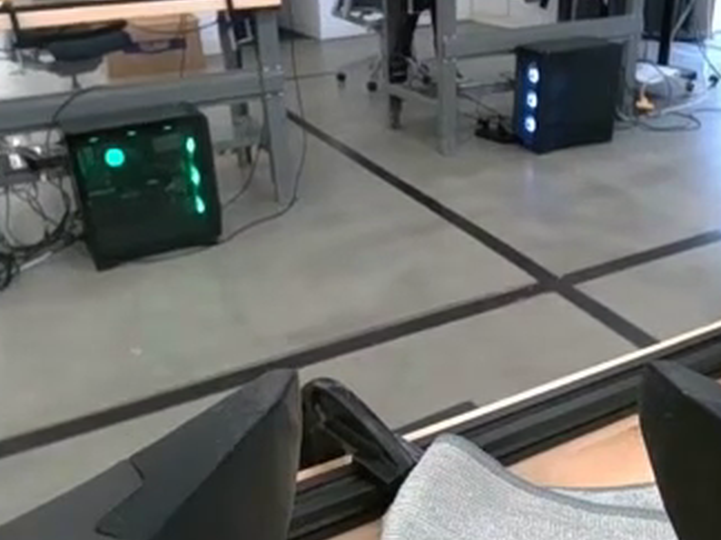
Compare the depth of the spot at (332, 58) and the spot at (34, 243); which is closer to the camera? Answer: The spot at (34, 243)
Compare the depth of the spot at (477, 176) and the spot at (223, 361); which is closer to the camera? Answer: The spot at (223, 361)
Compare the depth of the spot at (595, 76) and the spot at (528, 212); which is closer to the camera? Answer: The spot at (528, 212)
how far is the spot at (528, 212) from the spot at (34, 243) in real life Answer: Roughly 6.0 feet
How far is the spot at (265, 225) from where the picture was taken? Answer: Roughly 9.1 feet
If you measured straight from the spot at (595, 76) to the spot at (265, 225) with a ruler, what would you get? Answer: Roughly 5.5 feet
